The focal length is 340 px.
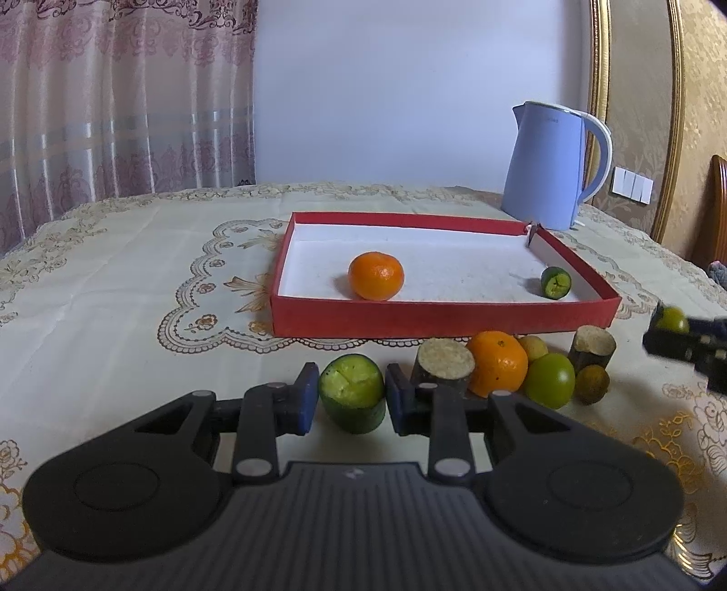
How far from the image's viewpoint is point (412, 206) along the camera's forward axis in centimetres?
55.8

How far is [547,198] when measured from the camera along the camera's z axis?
528 mm

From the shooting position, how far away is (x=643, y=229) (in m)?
0.861

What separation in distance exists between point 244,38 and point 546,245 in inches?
52.32

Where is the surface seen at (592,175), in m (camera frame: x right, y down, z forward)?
(0.775, -0.365, 0.859)

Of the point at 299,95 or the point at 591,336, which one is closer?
the point at 591,336

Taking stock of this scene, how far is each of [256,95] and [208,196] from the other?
0.858m

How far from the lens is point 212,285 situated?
296 mm

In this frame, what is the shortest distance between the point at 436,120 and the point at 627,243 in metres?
0.780

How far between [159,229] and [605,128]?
2.521 feet

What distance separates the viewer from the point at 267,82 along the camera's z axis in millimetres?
1127

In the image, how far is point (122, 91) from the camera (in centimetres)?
66.4

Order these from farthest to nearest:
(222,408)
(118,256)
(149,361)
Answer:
(118,256) → (149,361) → (222,408)

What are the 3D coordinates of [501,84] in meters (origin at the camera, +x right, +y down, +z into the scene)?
(0.504, -0.695, 0.930)

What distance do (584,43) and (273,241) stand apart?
1209 mm

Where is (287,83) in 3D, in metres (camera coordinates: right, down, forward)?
(-0.258, -0.782, 1.115)

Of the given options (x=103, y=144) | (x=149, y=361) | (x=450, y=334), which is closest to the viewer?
(x=149, y=361)

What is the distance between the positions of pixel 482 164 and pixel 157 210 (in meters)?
1.046

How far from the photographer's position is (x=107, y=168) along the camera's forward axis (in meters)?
0.721

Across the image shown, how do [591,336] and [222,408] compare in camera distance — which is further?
[591,336]

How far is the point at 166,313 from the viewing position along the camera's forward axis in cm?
25.2

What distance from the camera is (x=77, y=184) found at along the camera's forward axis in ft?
1.993
